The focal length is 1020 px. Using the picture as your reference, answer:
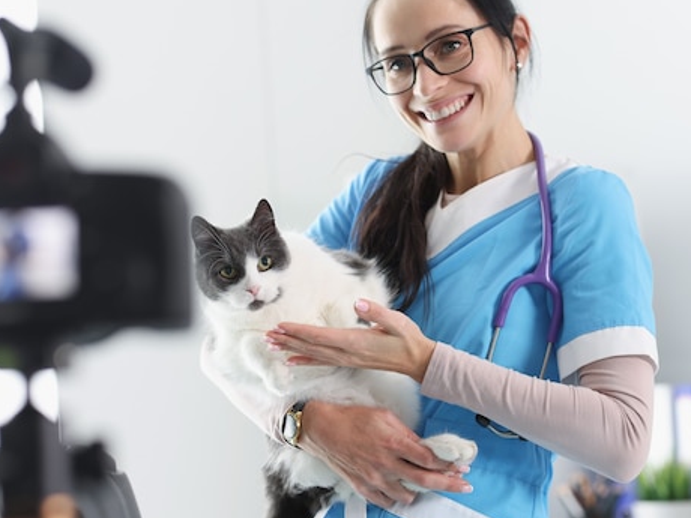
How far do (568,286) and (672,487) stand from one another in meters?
1.45

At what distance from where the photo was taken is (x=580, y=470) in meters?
2.66

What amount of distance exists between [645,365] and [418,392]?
275 mm

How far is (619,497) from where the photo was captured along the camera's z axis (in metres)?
2.56

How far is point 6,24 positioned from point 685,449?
2388 millimetres

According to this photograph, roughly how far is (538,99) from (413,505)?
2.12m

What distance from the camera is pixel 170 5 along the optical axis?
205cm

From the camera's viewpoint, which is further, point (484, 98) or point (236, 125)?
point (236, 125)

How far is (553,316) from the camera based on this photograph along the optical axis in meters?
1.15

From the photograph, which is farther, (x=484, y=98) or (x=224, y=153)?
(x=224, y=153)

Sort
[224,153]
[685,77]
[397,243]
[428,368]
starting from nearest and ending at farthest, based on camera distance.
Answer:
[428,368] < [397,243] < [224,153] < [685,77]

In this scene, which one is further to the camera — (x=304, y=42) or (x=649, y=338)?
(x=304, y=42)

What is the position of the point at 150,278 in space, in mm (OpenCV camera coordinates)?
(-50, 5, 259)

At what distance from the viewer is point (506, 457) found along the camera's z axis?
1.13 meters

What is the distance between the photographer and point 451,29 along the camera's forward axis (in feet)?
3.76

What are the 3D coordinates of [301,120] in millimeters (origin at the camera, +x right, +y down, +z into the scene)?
(-124, -385, 2828)

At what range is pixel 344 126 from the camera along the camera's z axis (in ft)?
9.69

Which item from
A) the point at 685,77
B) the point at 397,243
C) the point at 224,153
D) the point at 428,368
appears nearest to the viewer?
the point at 428,368

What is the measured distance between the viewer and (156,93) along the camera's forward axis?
181 centimetres

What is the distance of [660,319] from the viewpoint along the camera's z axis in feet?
8.98

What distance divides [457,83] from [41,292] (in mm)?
926

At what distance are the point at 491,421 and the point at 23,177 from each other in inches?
35.0

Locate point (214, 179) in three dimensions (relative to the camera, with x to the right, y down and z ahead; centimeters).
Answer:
(-27, -16, 206)
